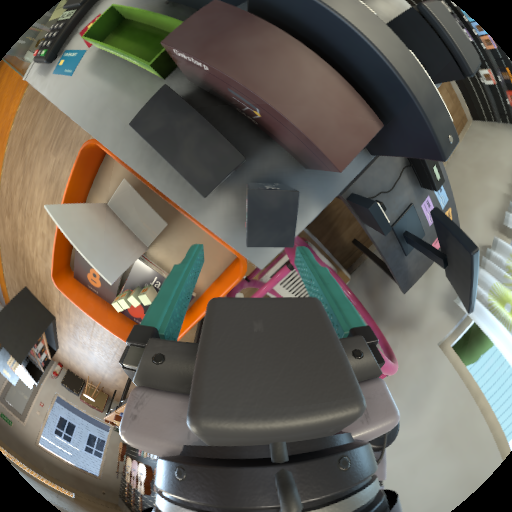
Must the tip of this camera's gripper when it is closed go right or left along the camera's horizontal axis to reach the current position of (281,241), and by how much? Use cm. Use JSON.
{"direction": "right", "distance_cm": 3.1}

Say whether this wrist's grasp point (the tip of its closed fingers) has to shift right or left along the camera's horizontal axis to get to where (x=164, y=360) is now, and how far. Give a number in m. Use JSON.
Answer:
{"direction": "left", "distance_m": 0.024}

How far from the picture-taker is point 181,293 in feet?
0.332

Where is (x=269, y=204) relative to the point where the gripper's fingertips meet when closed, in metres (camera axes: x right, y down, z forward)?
(0.018, -0.047, 0.011)

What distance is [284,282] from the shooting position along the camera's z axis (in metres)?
1.168

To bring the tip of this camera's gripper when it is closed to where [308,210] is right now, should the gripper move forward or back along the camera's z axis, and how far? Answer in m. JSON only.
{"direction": "forward", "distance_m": 0.087}

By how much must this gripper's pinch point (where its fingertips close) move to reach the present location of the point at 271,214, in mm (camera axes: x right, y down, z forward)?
(20, -38, 16)

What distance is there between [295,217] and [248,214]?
4.7 centimetres

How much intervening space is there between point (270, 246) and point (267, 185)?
0.229ft

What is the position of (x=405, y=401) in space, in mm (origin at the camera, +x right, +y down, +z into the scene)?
(723, 704, 544)

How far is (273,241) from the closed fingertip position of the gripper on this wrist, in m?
0.039

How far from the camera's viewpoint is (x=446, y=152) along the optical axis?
0.095 metres

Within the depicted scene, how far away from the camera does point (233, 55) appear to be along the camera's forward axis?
0.300 feet

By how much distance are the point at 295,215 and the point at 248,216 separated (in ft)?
0.152

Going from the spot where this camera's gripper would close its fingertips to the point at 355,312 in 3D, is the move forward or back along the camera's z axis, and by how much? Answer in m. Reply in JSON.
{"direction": "back", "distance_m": 0.079}

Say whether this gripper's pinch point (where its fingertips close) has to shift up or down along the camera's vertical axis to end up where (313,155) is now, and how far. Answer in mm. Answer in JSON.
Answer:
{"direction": "up", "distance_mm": 90}

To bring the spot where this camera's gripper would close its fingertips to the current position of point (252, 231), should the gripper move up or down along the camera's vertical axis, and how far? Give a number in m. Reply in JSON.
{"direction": "up", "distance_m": 0.022}

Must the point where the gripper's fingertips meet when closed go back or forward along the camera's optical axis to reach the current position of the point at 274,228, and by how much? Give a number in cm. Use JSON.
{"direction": "forward", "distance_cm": 2.2}

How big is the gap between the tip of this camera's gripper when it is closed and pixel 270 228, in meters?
0.039

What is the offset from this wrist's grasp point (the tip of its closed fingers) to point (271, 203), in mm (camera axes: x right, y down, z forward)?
(20, -48, 11)
